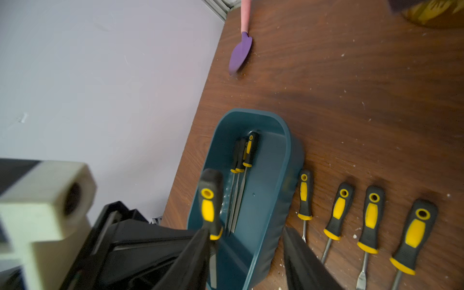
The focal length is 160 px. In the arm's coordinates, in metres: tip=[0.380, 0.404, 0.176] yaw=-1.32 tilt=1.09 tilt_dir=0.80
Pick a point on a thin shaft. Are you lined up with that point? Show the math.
Thin shaft: at (329, 241)
Spot straight below the gripper: (330, 230)
Gap right in the picture ≈ -0.006 m
Gap up in the picture ≈ -0.011 m
Picture right, in the arm's axes = (cos(yaw), sin(yaw)) = (cos(-1.32), sin(-1.32)) = (0.248, -0.969)
Picture up, in the arm's axes = (-sin(yaw), cos(yaw)) = (0.969, 0.248)
Move = gap right × picture right + gap up × picture up = -0.006 × (0.248, -0.969) + (-0.011) × (0.969, 0.248) = (-0.012, 0.003) m
Target = tip + move = (0.380, 0.404) + (-0.012, 0.003) = (0.368, 0.407) m
Distance to move = √((-0.012)² + 0.003²) = 0.012 m
Lined up (within 0.02 m)? 0.012 < 0.02, so yes
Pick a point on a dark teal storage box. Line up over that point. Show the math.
Dark teal storage box: at (245, 254)
Spot straight below the gripper: (330, 230)
Gap right in the picture ≈ -0.142 m
Gap up in the picture ≈ -0.041 m
Picture right, in the arm's axes = (cos(yaw), sin(yaw)) = (cos(-1.32), sin(-1.32)) = (0.248, -0.969)
Picture up, in the arm's axes = (-sin(yaw), cos(yaw)) = (0.969, 0.248)
Move = gap right × picture right + gap up × picture up = -0.142 × (0.248, -0.969) + (-0.041) × (0.969, 0.248) = (-0.075, 0.127) m
Target = tip + move = (0.380, 0.404) + (-0.075, 0.127) = (0.305, 0.531) m
Distance to move = √((-0.075)² + 0.127²) = 0.147 m
Already lined up (within 0.02 m)? 0.147 ≥ 0.02, so no
